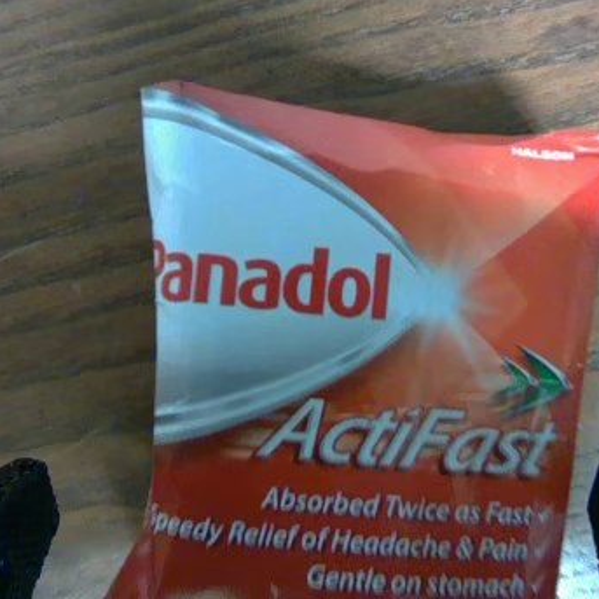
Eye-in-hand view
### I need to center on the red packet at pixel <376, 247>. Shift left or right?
Right.

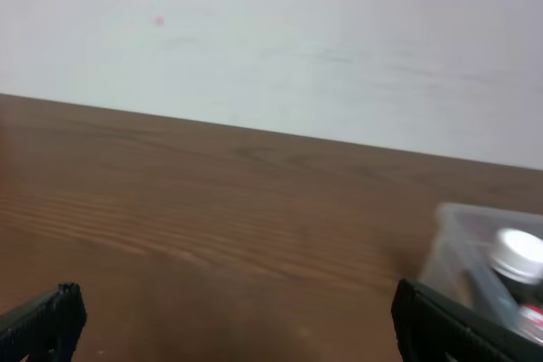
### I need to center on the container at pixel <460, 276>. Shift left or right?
Right.

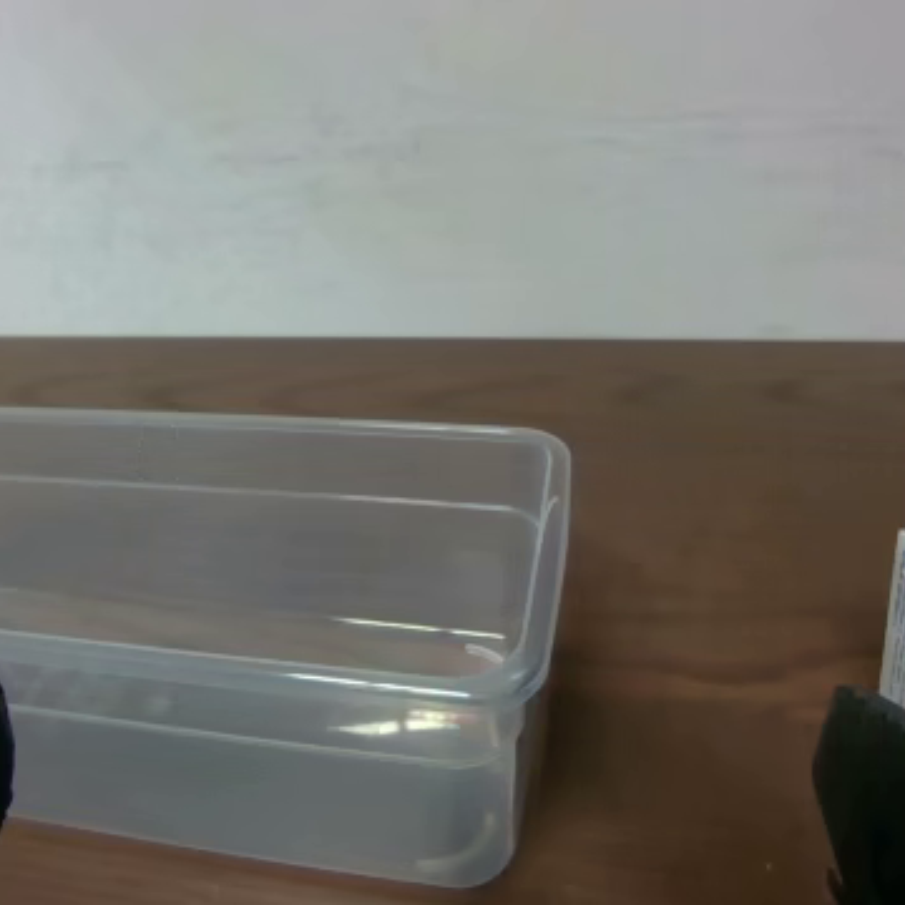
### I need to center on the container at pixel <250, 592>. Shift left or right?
Left.

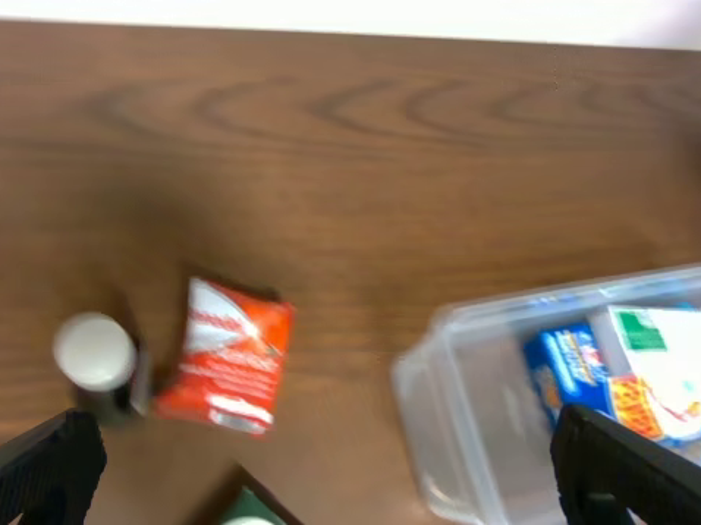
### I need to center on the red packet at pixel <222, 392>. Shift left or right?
Left.

